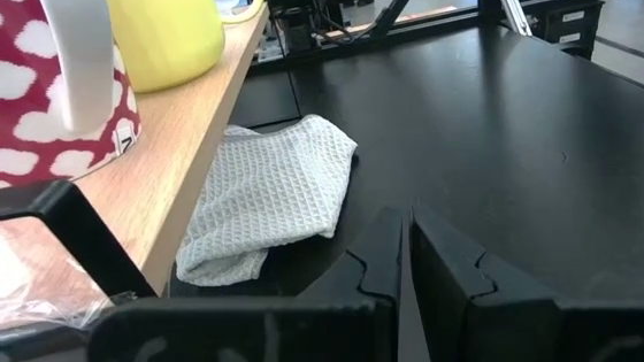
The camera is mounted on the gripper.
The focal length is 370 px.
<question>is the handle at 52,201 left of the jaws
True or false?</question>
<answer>True</answer>
